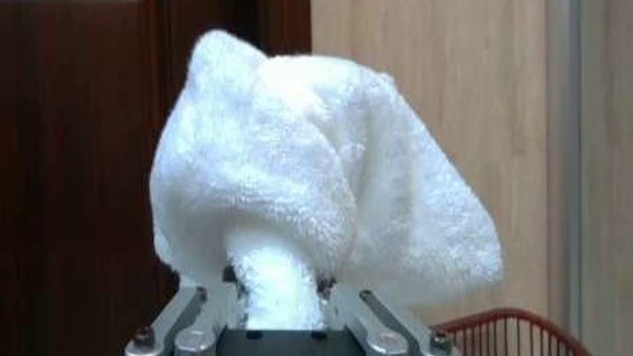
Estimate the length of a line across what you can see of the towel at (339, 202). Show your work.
Real span: about 18.0 cm
Endpoints: (153, 159), (499, 239)
Span in pixels = sqrt((499 - 153)^2 + (239 - 159)^2) = 355 px
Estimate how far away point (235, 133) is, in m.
0.201
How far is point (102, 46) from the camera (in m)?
0.696
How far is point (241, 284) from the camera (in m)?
0.187
